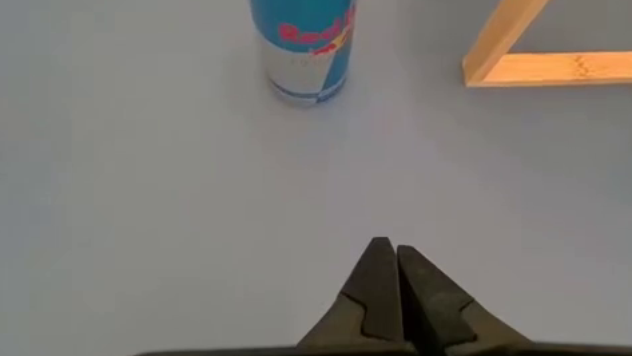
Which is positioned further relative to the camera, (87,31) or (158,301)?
(87,31)

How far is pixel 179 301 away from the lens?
0.242 metres

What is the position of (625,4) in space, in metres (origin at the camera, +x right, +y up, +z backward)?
(0.226, 0.127, -0.297)

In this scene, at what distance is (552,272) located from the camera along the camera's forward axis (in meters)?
0.247

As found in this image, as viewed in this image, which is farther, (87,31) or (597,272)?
(87,31)

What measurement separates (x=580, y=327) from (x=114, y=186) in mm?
285

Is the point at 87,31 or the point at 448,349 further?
the point at 87,31

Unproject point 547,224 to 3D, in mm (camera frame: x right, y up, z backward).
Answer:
(144, -29, -256)

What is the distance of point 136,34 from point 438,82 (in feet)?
0.646

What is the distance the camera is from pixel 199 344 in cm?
23.6

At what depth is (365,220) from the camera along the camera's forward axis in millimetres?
257

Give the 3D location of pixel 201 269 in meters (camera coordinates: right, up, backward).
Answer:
(-0.064, -0.052, -0.248)

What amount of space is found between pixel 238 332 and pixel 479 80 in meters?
0.210

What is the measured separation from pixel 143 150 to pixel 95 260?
0.222 ft

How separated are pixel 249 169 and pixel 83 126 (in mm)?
102

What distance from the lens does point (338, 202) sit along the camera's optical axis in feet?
0.854

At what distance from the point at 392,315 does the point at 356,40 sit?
24.8 centimetres

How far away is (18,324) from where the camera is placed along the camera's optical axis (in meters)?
0.237

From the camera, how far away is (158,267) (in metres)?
0.248

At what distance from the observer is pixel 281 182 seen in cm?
26.4

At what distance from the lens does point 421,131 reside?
27.2cm

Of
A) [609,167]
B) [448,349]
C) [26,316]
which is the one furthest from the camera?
[609,167]

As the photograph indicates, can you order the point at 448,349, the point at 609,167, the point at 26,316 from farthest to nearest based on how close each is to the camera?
the point at 609,167 > the point at 26,316 > the point at 448,349
